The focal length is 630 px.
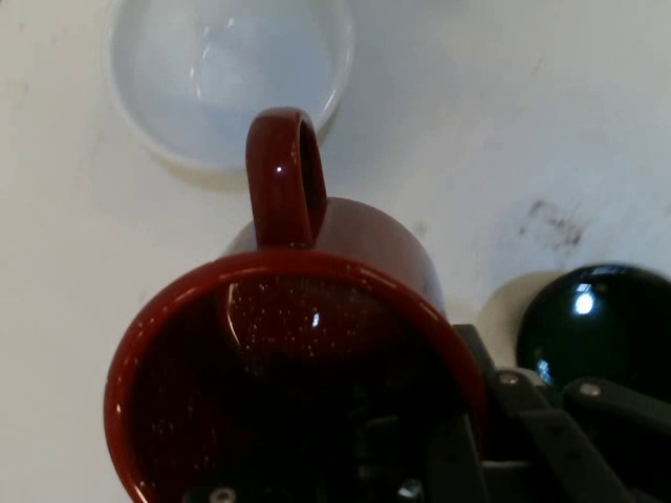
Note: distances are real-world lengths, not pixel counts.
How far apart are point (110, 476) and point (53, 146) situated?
0.767 ft

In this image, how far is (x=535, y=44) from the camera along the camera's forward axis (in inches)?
15.31

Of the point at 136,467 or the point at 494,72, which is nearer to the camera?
the point at 136,467

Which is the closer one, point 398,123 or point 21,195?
point 398,123

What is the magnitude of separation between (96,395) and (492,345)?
0.27m

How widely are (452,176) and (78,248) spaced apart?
26.1 centimetres

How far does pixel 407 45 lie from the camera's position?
0.41 m

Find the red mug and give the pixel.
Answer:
(304, 346)

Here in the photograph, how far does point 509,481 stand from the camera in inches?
4.10

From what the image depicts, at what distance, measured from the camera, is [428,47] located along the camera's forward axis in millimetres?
404

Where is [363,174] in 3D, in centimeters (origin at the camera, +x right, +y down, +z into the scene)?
(1.7, -4.9, 40.8)

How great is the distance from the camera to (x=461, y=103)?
397mm

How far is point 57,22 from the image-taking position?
1.470 feet

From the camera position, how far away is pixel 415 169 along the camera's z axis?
40.3 centimetres

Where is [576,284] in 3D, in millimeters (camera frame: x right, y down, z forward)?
(142, 20, 378)

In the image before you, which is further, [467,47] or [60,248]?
[60,248]

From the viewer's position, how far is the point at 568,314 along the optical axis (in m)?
0.38

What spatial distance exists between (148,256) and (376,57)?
204 mm
